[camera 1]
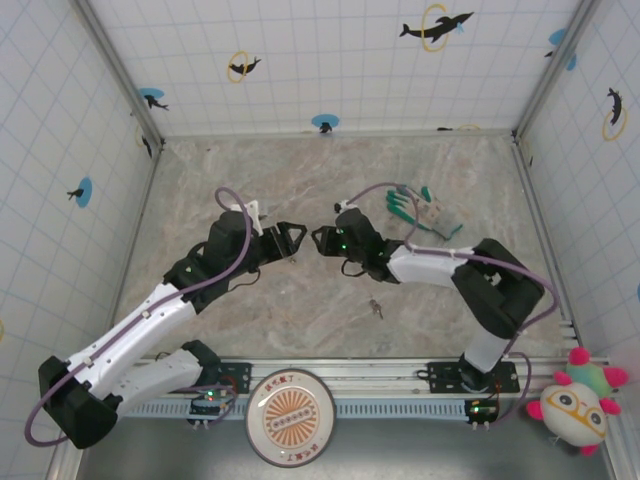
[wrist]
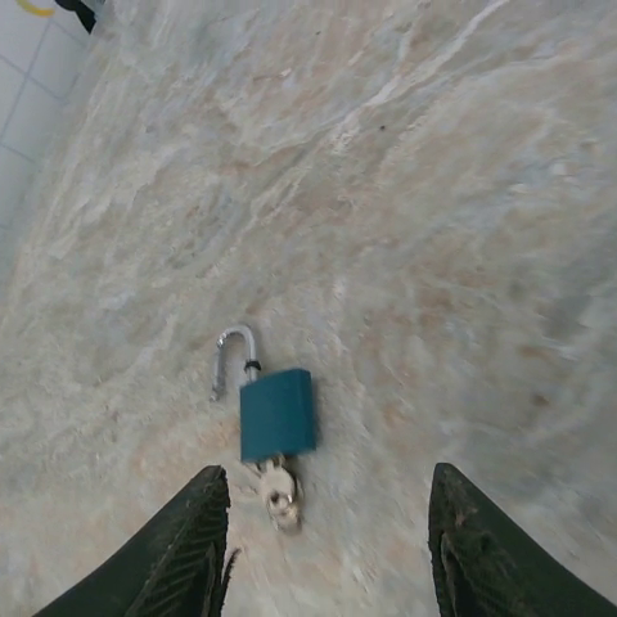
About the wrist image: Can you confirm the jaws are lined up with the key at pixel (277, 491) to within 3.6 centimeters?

No.

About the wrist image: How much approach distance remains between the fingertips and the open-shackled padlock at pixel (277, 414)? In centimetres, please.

10.0

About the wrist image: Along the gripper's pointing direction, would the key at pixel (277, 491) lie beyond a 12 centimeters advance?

No.

